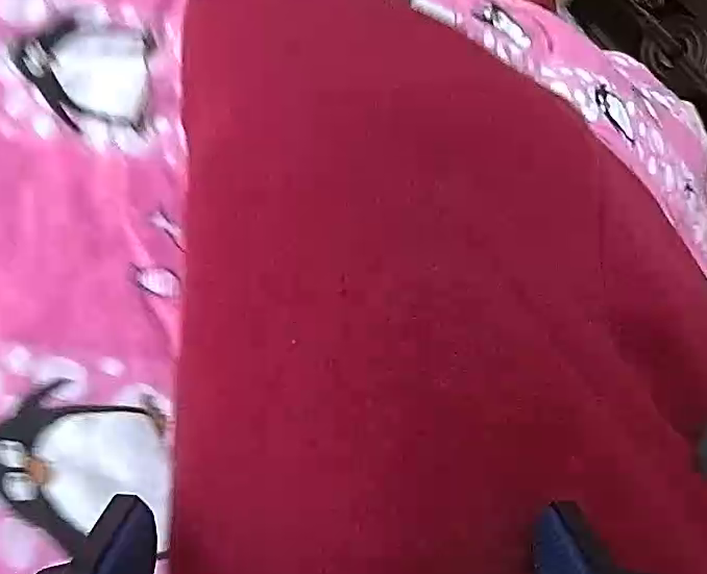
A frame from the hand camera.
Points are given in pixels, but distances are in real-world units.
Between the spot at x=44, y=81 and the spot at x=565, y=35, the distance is 16.6 in.
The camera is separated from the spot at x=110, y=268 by 7.0 in.
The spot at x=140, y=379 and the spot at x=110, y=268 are 1.4 in apart.
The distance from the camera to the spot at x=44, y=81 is 7.5 in.
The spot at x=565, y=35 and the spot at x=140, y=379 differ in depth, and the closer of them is the spot at x=140, y=379.
